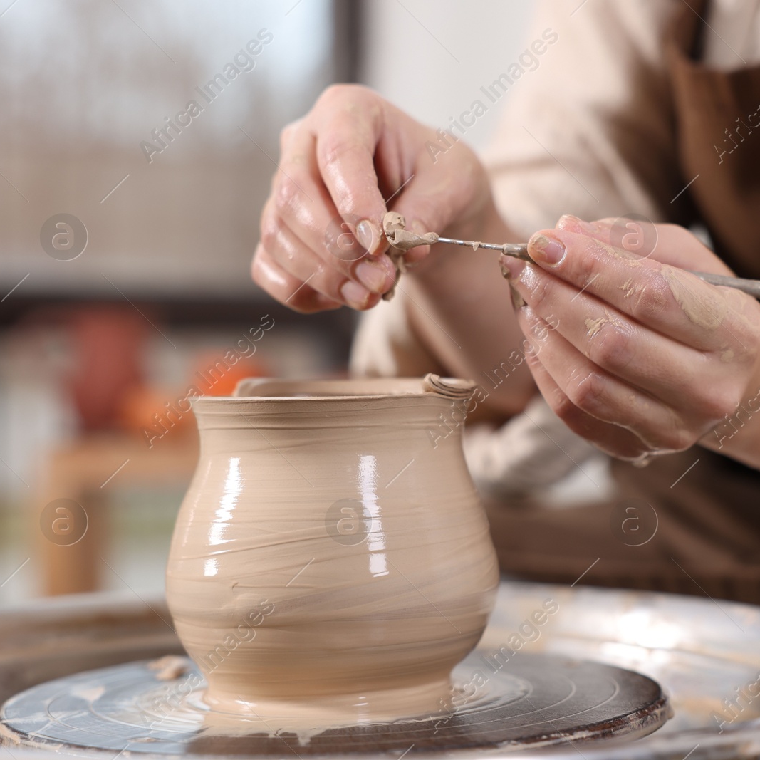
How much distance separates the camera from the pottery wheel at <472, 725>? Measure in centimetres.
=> 61.0 centimetres
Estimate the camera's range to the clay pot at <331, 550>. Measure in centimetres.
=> 62.7 centimetres
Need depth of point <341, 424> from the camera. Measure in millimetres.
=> 640 millimetres
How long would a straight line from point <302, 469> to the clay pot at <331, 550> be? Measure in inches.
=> 1.4 inches
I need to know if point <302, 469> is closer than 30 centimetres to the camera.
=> No
